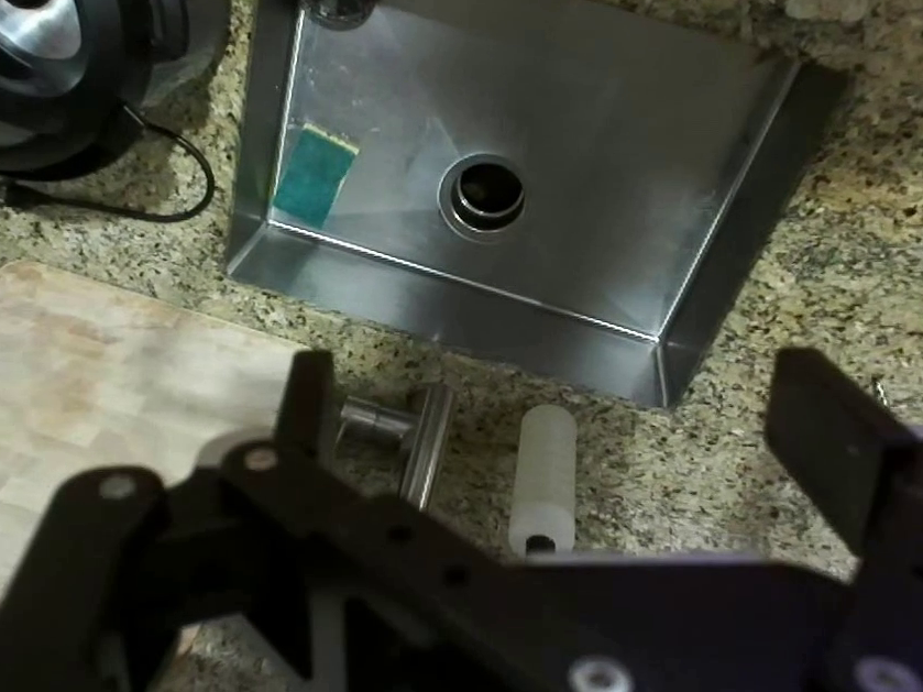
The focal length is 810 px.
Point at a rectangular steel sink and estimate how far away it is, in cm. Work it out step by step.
Location: (599, 116)
Edge pixels: (244, 96), (763, 245)
Apparent size = sqrt((763 - 244)^2 + (245 - 96)^2) = 540 px
Physical size ≈ 53.2 cm
Distance from the camera = focal length * physical size / apparent size = 810 * 53.2 / 540 = 79.8 cm
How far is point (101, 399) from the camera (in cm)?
80.9
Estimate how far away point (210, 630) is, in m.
0.69
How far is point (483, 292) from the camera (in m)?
1.00
